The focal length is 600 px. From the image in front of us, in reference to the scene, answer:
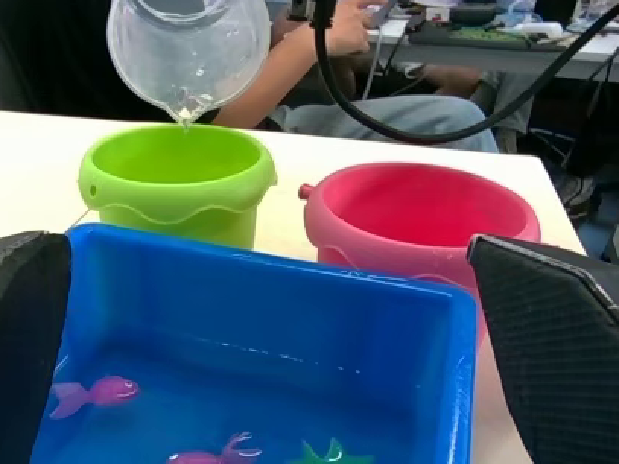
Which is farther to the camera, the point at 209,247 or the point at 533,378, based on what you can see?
the point at 209,247

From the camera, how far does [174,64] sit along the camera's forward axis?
1.242ft

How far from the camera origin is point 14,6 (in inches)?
34.56

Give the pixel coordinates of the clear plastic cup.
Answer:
(189, 19)

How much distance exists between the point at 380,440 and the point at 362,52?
3.175 feet

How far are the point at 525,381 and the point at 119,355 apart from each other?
0.255m

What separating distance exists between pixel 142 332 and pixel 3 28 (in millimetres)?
754

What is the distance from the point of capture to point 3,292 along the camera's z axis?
6.4 centimetres

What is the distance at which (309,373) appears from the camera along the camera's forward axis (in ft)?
0.922

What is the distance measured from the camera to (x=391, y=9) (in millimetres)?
1277

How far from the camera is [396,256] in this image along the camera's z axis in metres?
0.268

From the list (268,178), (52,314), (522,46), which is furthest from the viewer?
(522,46)

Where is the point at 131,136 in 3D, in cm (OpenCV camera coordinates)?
(-11.7, -6.3, 38.4)

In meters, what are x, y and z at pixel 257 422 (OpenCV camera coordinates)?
(-0.024, 0.087, 0.265)

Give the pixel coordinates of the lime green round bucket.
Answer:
(180, 183)

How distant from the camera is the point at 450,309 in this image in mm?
250

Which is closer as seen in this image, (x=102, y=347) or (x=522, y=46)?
(x=102, y=347)

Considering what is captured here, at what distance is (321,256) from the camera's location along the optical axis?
0.297m

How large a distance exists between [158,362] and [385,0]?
3.816ft
